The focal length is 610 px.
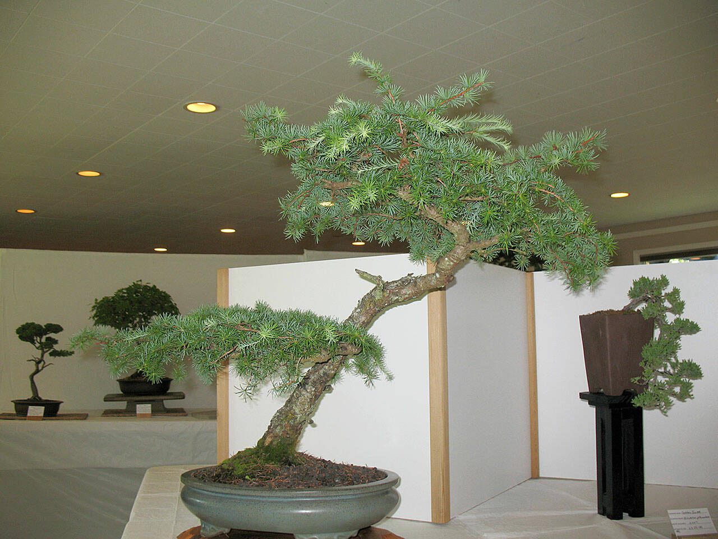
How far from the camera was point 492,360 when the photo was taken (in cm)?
177

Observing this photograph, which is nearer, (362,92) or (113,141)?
(362,92)

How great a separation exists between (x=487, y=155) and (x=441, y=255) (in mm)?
238

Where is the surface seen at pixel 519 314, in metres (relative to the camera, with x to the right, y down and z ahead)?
(0.52, 0.15, 1.96)

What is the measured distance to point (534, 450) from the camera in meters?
1.97

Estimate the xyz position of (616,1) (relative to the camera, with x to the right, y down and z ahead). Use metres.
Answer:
(0.76, -0.79, 1.80)

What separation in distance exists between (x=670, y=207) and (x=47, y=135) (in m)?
4.65

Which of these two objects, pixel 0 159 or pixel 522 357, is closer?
pixel 522 357

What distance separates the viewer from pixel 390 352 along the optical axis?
1.59 metres

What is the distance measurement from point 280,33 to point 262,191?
2.30 m

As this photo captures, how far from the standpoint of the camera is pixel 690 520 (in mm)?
1306

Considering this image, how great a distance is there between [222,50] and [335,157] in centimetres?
156

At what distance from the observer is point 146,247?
22.3ft

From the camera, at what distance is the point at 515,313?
194 centimetres

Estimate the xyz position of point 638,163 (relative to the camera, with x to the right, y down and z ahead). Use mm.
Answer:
(1693, -645, 3688)

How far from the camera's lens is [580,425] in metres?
1.93

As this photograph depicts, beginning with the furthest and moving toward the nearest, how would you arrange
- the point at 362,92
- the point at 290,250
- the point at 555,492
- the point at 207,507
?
the point at 290,250, the point at 362,92, the point at 555,492, the point at 207,507

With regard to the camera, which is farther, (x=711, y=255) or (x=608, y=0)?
(x=711, y=255)

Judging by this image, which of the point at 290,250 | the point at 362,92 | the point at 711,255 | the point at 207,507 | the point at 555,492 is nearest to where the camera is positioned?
the point at 207,507

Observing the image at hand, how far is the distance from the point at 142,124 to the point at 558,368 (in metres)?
2.20

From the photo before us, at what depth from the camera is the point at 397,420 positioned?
1570 mm

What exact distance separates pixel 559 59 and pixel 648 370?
4.06ft

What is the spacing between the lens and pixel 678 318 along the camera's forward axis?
1.56 metres
